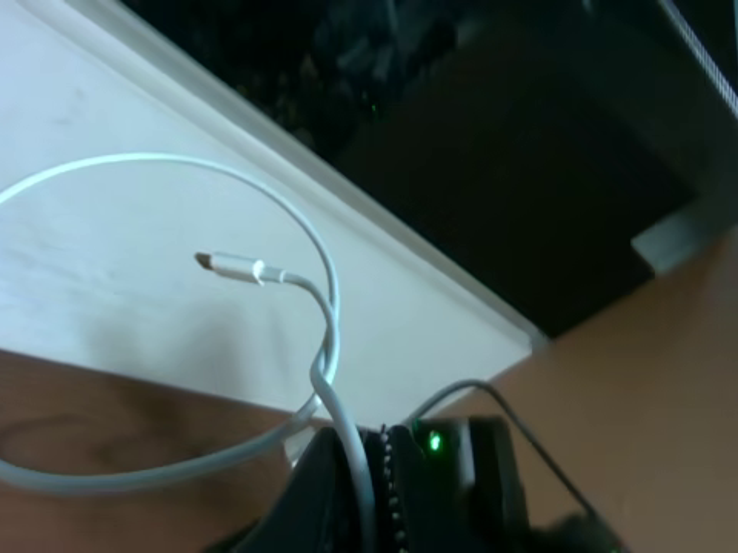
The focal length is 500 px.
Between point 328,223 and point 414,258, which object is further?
point 414,258

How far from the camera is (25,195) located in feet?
1.347

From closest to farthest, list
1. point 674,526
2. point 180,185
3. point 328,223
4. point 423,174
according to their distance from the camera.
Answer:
1. point 180,185
2. point 328,223
3. point 423,174
4. point 674,526

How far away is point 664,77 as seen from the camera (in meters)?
0.646

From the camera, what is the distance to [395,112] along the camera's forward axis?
0.564 m

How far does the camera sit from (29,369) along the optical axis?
0.548 meters

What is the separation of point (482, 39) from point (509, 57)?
45mm

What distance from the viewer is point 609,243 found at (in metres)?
0.898

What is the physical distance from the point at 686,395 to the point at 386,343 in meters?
0.500

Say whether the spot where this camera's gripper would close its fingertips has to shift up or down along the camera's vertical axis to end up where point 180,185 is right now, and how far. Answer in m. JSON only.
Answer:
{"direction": "up", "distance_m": 0.117}

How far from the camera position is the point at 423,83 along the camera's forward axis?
1.807ft

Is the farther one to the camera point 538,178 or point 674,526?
point 674,526

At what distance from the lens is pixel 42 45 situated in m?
0.334

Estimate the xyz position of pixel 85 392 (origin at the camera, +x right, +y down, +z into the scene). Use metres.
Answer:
(-0.337, 0.138, 0.586)

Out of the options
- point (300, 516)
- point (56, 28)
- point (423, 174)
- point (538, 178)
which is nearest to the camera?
point (300, 516)

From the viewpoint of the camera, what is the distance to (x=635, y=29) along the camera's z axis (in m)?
0.582

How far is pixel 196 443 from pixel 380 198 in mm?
411

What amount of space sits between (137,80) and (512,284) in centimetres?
67.7

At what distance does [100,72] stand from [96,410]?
40.2 centimetres

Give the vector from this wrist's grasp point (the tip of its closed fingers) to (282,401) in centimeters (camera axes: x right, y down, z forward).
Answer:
(-14.3, 17.5, 73.5)

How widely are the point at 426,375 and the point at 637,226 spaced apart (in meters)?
0.460

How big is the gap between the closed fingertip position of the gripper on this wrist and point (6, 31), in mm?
380

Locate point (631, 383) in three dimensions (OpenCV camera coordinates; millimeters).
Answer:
(459, 187, 876)

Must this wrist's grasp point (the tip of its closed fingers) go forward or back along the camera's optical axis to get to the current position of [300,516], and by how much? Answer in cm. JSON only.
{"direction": "back", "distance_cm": 3.4}

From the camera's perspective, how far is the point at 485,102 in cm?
59.0

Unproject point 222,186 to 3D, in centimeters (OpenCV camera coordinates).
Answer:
(-13.8, -8.5, 46.8)

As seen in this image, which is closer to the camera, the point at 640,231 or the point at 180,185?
the point at 180,185
